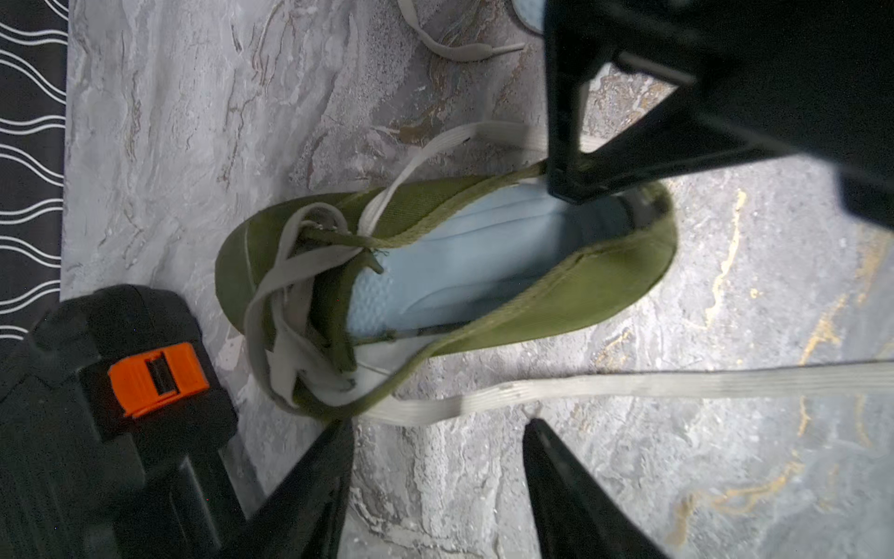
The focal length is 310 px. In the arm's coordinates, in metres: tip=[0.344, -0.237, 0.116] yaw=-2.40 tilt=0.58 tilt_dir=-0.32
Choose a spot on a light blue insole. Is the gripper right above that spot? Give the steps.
Light blue insole: at (459, 256)
Going straight down, the gripper lands at: (491, 355)
Gap right in the picture ≈ -0.016 m
Gap up in the picture ≈ 0.058 m
Picture right, in the arm's axes = (cos(yaw), sin(yaw)) = (cos(-2.40), sin(-2.40)) = (-0.737, -0.675)
Picture up, in the arm's axes = (-sin(yaw), cos(yaw)) = (0.675, -0.737)
Move = gap right * picture right + gap up * picture up = -0.016 * (-0.737, -0.675) + 0.058 * (0.675, -0.737) = (0.051, -0.032) m
Target = tip + move = (0.344, -0.237) + (0.051, -0.032) = (0.395, -0.269) m
Length of the move = sqrt(0.051^2 + (-0.032)^2) = 0.060 m
Lined up (within 0.02 m)? 0.060 >= 0.02, so no
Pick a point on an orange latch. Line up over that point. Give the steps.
Orange latch: at (154, 378)
Going straight down, the gripper lands at: (491, 355)
Gap right in the picture ≈ -0.214 m
Gap up in the picture ≈ -0.016 m
Picture right, in the arm's axes = (cos(yaw), sin(yaw)) = (cos(-2.40), sin(-2.40)) = (-0.737, -0.675)
Picture up, in the arm's axes = (-sin(yaw), cos(yaw)) = (0.675, -0.737)
Move = gap right * picture right + gap up * picture up = -0.214 * (-0.737, -0.675) + (-0.016) * (0.675, -0.737) = (0.147, 0.156) m
Target = tip + move = (0.344, -0.237) + (0.147, 0.156) = (0.491, -0.081) m
Length of the move = sqrt(0.147^2 + 0.156^2) = 0.214 m
Already lined up (within 0.02 m)? 0.214 >= 0.02, so no
